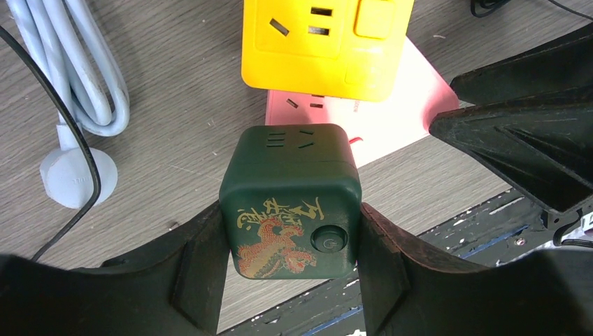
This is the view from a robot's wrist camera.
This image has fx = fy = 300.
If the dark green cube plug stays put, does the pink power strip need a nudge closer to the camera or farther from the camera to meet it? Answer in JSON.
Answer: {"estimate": "closer"}
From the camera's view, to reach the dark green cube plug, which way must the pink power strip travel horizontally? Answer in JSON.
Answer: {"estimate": "left"}
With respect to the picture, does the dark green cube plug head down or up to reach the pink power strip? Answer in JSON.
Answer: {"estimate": "up"}
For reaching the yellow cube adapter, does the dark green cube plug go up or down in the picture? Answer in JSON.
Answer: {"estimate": "up"}
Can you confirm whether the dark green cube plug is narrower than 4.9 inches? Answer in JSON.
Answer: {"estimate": true}
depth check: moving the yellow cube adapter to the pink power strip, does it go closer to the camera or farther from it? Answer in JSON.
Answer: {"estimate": "farther"}
